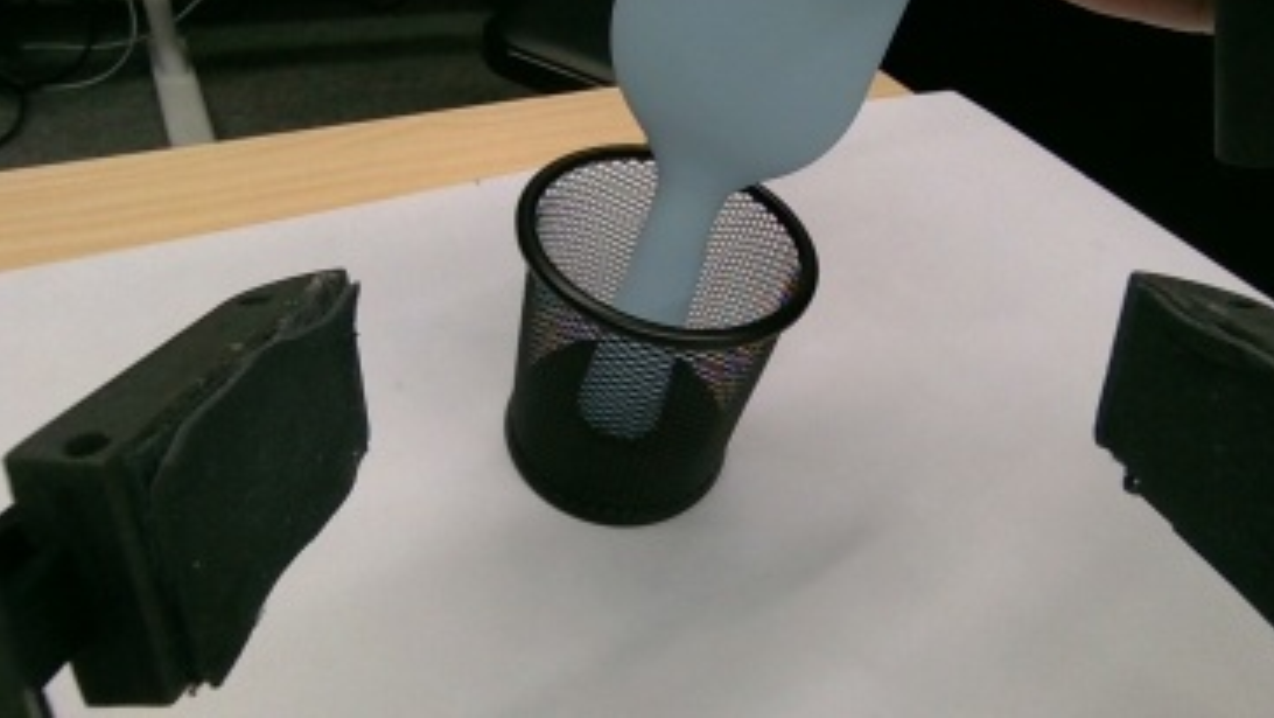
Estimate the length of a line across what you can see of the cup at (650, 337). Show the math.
Actual span: about 7.6 cm
Opposite edges: (521, 329), (773, 345)
Span in the image = sqrt((773 - 521)^2 + (345 - 329)^2) = 253 px
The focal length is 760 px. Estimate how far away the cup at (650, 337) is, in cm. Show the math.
Distance from the camera = focal length * actual span / span in the image = 760 * 7.6 / 253 = 22.8 cm
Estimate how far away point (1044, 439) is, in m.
0.33
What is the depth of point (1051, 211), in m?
0.49
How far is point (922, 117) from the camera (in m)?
0.55
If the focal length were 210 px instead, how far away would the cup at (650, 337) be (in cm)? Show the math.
Distance from the camera = focal length * actual span / span in the image = 210 * 7.6 / 253 = 6.3 cm
